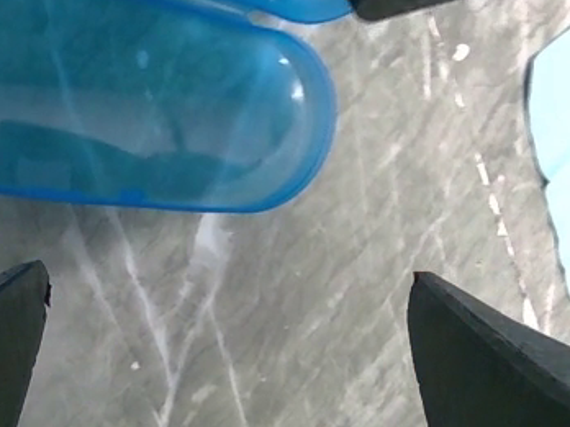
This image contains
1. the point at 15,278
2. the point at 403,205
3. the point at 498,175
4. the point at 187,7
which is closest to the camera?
the point at 15,278

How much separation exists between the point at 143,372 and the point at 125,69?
96 mm

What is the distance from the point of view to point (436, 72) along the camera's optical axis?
0.797 ft

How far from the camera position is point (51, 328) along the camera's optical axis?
18.4 centimetres

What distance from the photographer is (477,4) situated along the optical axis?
0.246m

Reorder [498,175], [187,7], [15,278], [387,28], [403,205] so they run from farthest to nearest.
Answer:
[498,175] > [403,205] > [387,28] > [187,7] > [15,278]

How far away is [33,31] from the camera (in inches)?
6.36

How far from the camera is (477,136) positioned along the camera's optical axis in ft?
0.865

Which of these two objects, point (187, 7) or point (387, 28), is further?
point (387, 28)

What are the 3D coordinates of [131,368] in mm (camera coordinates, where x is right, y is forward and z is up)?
(-49, 202, -50)

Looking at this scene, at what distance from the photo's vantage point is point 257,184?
0.212m

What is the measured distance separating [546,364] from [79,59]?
0.446 ft

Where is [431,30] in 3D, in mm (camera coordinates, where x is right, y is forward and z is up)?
(53, 236, 67)

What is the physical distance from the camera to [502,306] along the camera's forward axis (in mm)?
303

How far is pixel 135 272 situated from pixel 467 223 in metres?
0.147

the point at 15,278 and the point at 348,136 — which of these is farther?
the point at 348,136

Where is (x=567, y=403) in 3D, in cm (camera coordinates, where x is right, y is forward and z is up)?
(3.4, 7.8, -2.3)

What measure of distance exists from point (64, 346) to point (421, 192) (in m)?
0.145

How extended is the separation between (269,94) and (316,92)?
19mm

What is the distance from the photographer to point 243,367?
0.227 meters

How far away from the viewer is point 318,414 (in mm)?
254

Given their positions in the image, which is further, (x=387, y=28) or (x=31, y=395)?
(x=387, y=28)
